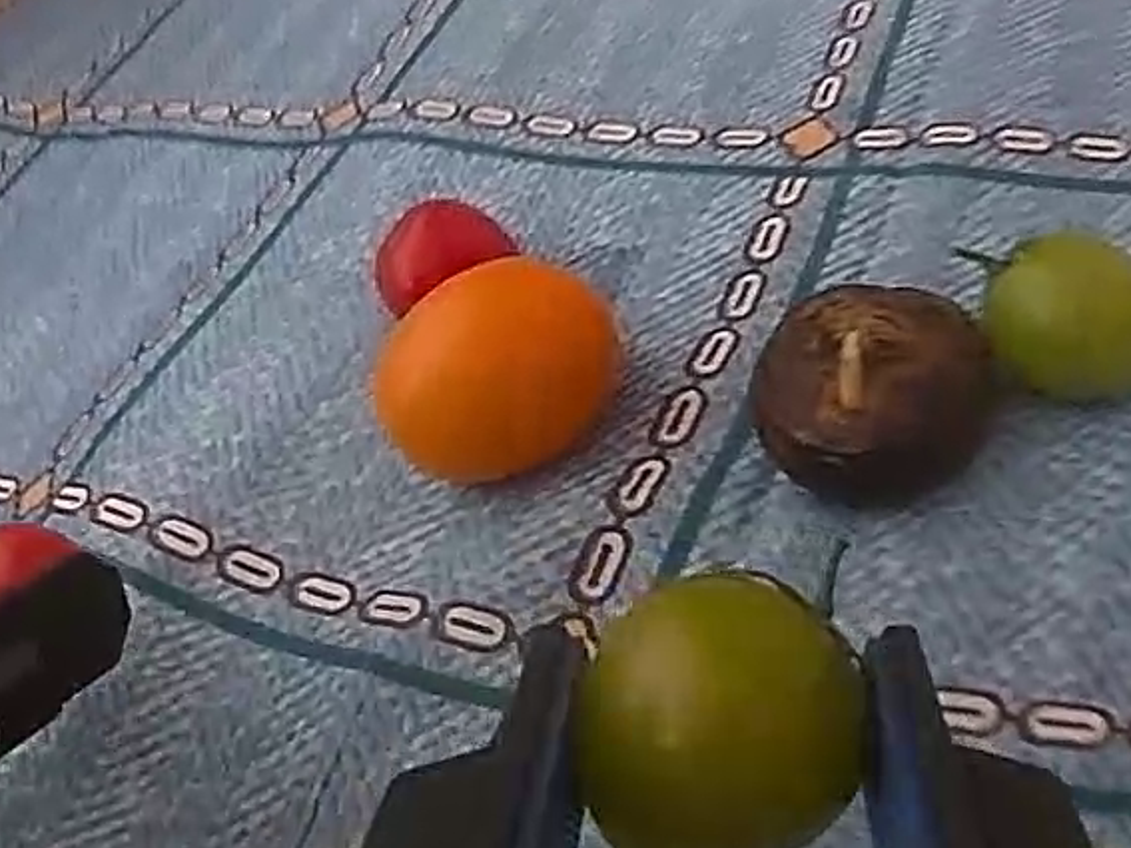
From the camera's view, relative to the green tomato seen at column 723, row 713, the orange fruit seen at column 501, row 362 is on the left.
direction to move the dark brown fruit seen at column 878, row 380 to reach the orange fruit seen at column 501, row 362, left or right: left
Along the image's vertical axis, the dark brown fruit seen at column 878, row 380 is displaced from the green tomato seen at column 723, row 713 in this direction: up.
the green tomato seen at column 723, row 713 is the destination; in depth from the camera, the dark brown fruit seen at column 878, row 380 goes closer
toward the orange fruit seen at column 501, row 362, the camera-relative depth direction for the green tomato seen at column 723, row 713: farther
Along the image's vertical axis, the green tomato seen at column 723, row 713 is displaced from the orange fruit seen at column 501, row 362 in this direction: down.
